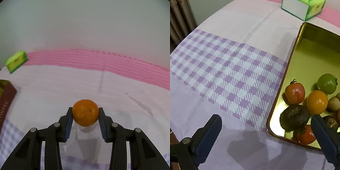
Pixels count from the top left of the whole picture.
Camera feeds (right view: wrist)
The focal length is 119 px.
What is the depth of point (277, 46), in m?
0.248
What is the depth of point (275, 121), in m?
0.176
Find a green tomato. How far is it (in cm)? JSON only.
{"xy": [327, 83], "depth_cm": 18.3}
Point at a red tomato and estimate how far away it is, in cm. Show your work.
Pixel: (295, 92)
Edges: (287, 85), (303, 100)
Size in pixels = √((303 - 287)² + (100 - 85)²) = 22 px
Real size ≈ 3.4 cm
Distance = focal length × real size / size in pixels = 119 × 3.4 / 22 = 18.4 cm
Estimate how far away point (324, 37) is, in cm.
23.9
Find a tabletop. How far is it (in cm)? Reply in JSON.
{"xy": [221, 71], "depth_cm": 21.2}
